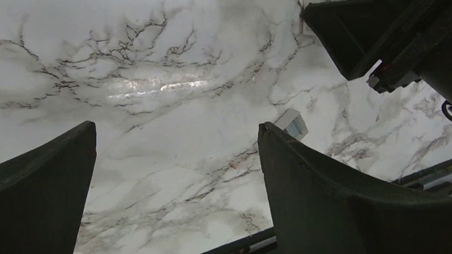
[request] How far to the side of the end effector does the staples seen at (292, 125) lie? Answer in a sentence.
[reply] The left-right offset of the staples seen at (292, 125) with respect to the end effector is 0.109 m right.
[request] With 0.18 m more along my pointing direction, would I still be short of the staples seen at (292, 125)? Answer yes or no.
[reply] no
